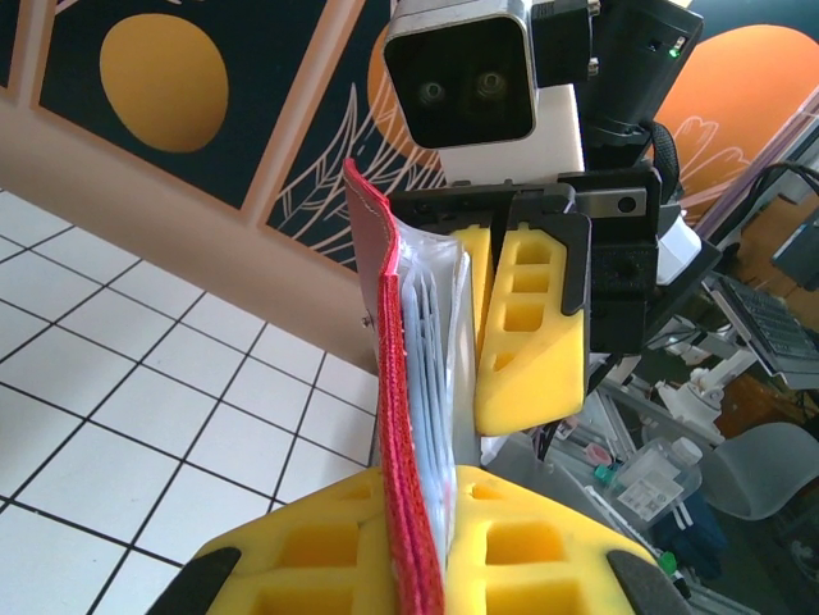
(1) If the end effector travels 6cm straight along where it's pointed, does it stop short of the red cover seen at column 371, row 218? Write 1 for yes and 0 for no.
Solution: 0
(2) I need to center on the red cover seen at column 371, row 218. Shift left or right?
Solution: Left.
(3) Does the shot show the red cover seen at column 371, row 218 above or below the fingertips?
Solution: Above.
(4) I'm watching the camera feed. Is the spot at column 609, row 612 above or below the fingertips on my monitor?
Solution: Below.
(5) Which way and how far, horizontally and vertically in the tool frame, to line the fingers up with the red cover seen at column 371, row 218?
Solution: 1.0cm to the left and 3.8cm up.
